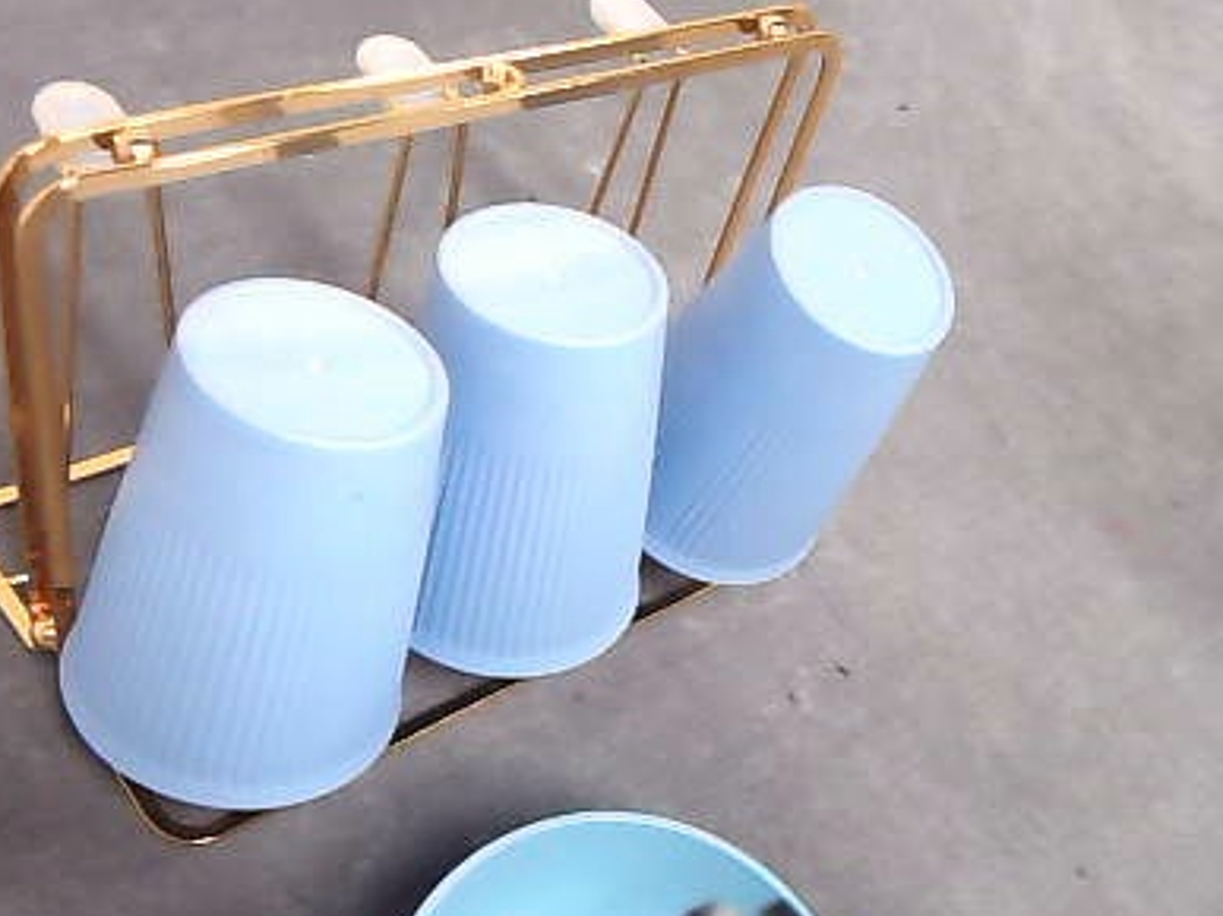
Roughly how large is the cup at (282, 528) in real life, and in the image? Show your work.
True size ≈ 12.6 cm
Opposite edges: (192, 800), (360, 297)
Size in pixels = √((360 - 192)² + (800 - 297)²) = 530 px
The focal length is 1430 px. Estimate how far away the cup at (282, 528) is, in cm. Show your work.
Distance from the camera = focal length × true size / size in pixels = 1430 × 12.6 / 530 = 34.0 cm
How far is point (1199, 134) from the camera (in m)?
0.795
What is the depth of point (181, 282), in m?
0.499
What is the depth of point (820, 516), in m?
0.441
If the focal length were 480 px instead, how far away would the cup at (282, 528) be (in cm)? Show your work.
Distance from the camera = focal length × true size / size in pixels = 480 × 12.6 / 530 = 11.4 cm
